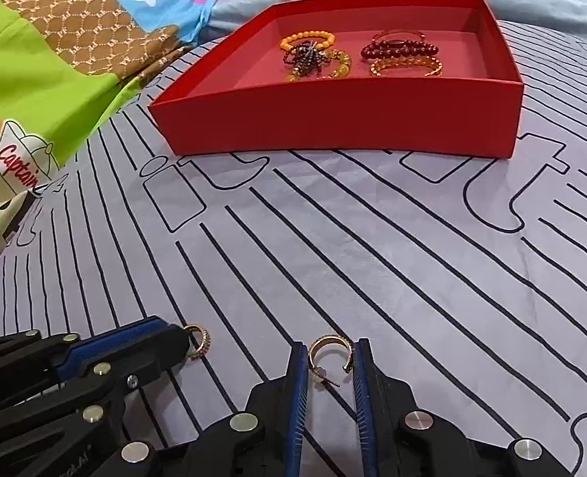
Of the striped sheet located at (445,282) and the red tray located at (342,121), the more distant from the viewpoint is the red tray.
The distance from the striped sheet located at (445,282) to point (391,170) is 77 mm.
Measured from the camera, point (95,36) is 441 mm away.
Point (379,364) lies at roughly 130 mm from the camera.
Checking point (240,258) against point (499,281), the one with less depth is point (499,281).
Straight-line distance, point (532,446) to point (567,56): 378 mm.
Between point (391,170) and point (532,446), the greater distance from the camera belongs to point (391,170).
